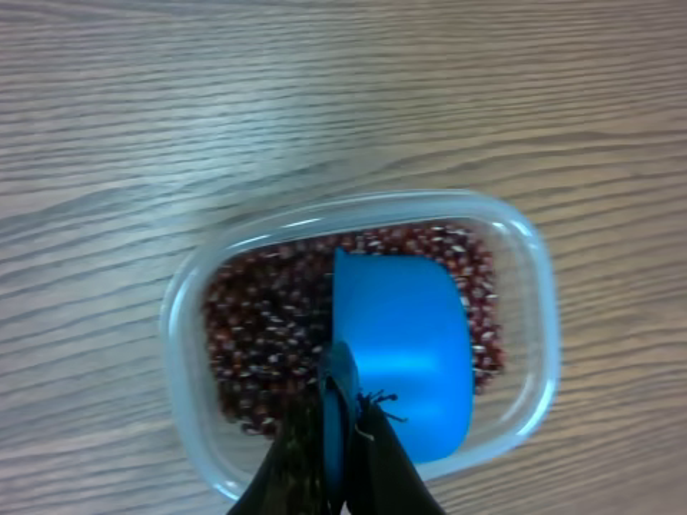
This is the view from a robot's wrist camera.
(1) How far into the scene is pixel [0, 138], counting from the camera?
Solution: Roughly 21.5 cm.
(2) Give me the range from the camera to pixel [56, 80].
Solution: Roughly 21.7 cm.
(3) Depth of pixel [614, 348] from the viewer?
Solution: Roughly 29.2 cm.
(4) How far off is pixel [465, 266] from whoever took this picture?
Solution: Roughly 22.1 cm.
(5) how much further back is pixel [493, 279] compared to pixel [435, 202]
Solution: Roughly 3.8 cm.
